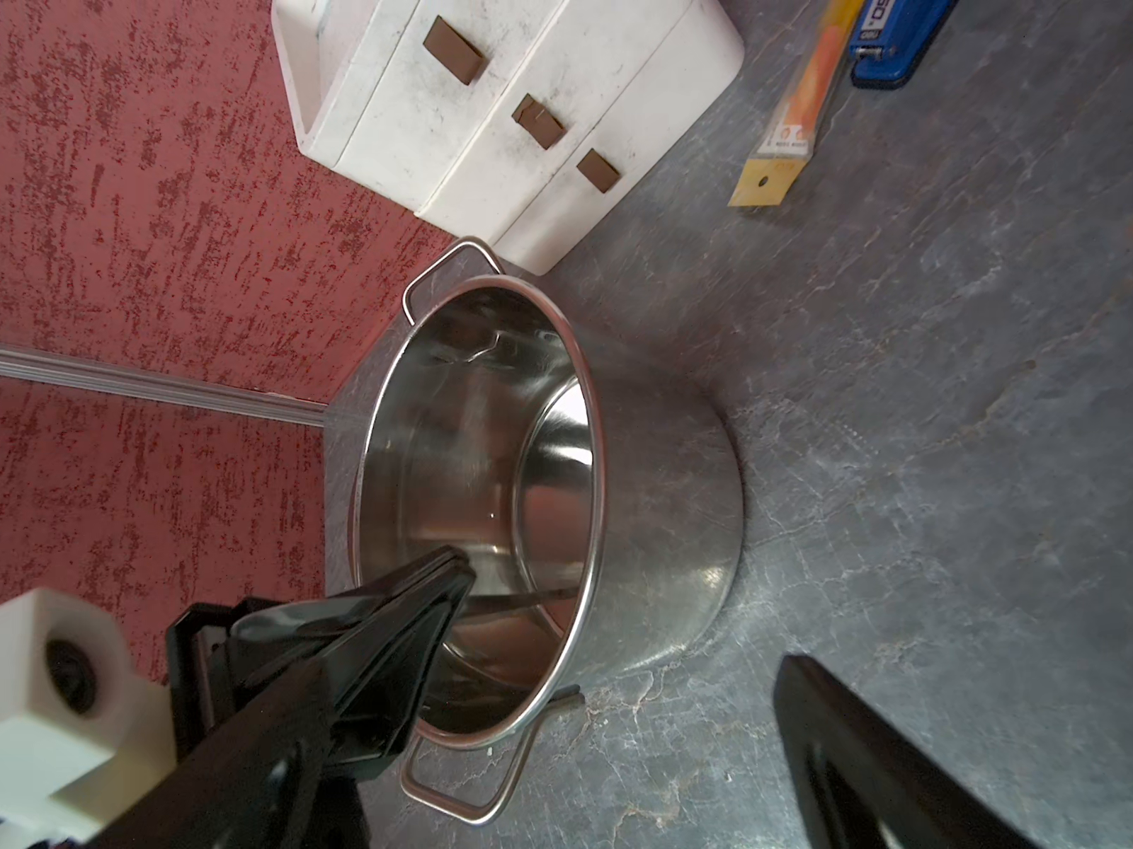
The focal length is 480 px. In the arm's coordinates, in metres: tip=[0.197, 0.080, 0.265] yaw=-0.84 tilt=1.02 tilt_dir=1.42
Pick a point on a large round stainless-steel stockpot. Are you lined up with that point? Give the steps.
Large round stainless-steel stockpot: pixel (464, 442)
Spot straight below the gripper: (882, 603)
Gap right in the picture ≈ -0.289 m
Gap up in the picture ≈ 0.115 m
Picture right, in the arm's axes = (cos(yaw), sin(yaw)) = (cos(-0.84), sin(-0.84)) = (0.667, -0.745)
Picture up, in the arm's axes = (-sin(yaw), cos(yaw)) = (0.745, 0.667)
Move = gap right · picture right + gap up · picture up = -0.289 · (0.667, -0.745) + 0.115 · (0.745, 0.667) = (-0.107, 0.292) m
Target = tip + move = (0.197, 0.080) + (-0.107, 0.292) = (0.090, 0.372) m
Distance to move = √((-0.107)² + 0.292²) = 0.311 m
Lined up (within 0.02 m)? 0.311 ≥ 0.02, so no
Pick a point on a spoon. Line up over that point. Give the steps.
Spoon: pixel (522, 601)
Spot straight below the gripper: (882, 603)
Gap right in the picture ≈ -0.271 m
Gap up in the picture ≈ -0.016 m
Picture right, in the arm's axes = (cos(yaw), sin(yaw)) = (cos(-0.84), sin(-0.84)) = (0.667, -0.745)
Picture up, in the arm's axes = (-sin(yaw), cos(yaw)) = (0.745, 0.667)
Move = gap right · picture right + gap up · picture up = -0.271 · (0.667, -0.745) + (-0.016) · (0.745, 0.667) = (-0.193, 0.191) m
Target = tip + move = (0.197, 0.080) + (-0.193, 0.191) = (0.004, 0.271) m
Distance to move = √((-0.193)² + 0.191²) = 0.272 m
Lined up already (within 0.02 m)? 0.272 ≥ 0.02, so no
